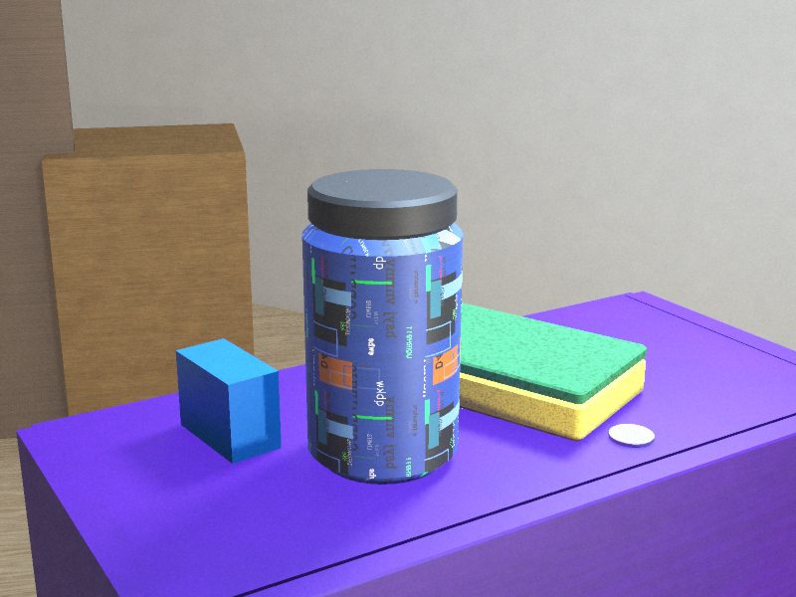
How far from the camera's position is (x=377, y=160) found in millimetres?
3833

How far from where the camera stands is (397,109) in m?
3.735

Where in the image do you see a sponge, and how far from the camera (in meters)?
(544, 372), 0.495 meters

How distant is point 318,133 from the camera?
3.924m

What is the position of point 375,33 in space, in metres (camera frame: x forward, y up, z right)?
(3.692, 0.898, -0.076)

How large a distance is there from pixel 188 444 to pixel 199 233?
2588 millimetres

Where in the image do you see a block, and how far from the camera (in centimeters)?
(229, 400), 45.3 centimeters

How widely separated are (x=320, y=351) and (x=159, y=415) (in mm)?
115

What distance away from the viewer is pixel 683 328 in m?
0.617

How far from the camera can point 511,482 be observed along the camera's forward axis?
0.449 m

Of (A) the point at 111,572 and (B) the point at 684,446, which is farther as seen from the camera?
(B) the point at 684,446

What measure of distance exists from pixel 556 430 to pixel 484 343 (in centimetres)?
6.3

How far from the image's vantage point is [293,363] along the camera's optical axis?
3.718 meters

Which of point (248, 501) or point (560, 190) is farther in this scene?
point (560, 190)

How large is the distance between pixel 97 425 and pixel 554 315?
27.2 centimetres

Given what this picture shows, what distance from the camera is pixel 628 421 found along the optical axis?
1.651 feet

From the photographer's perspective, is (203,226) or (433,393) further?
(203,226)

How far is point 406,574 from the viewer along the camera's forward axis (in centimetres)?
39.1

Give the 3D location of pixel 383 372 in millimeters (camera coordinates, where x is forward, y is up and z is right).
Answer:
(424, -29, -6)
